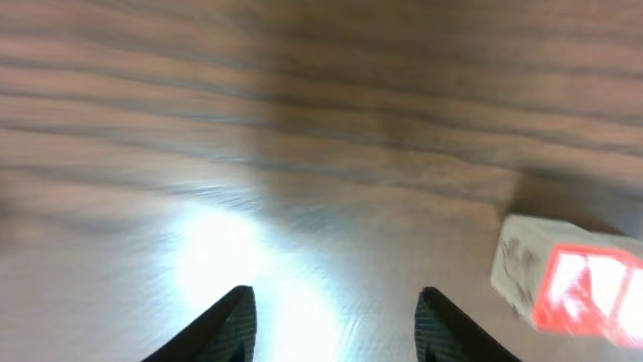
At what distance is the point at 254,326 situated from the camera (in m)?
0.10

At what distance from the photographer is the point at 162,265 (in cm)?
14.5

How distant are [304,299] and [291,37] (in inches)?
4.11

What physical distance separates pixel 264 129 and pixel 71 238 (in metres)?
0.09

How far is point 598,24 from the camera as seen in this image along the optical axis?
13.0 cm

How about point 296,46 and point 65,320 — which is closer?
point 296,46

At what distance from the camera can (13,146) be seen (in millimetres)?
133

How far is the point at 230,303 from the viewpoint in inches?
3.21

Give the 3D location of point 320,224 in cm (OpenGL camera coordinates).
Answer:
(0.0, -1.7, -14.4)

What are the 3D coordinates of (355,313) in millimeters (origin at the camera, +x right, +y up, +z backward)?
(15, -57, -153)

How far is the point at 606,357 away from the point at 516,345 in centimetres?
4.7

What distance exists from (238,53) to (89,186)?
0.250ft

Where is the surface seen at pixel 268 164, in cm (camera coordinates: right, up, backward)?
(-2.0, 0.7, -13.8)

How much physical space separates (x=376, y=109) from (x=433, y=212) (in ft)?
0.16

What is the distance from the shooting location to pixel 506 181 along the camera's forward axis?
142mm

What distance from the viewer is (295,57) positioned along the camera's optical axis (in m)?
0.13

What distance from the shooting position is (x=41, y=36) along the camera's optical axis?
12.5cm

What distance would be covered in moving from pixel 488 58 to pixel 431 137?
0.04 metres

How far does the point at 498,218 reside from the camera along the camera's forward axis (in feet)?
0.48

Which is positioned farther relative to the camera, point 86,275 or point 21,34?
point 86,275
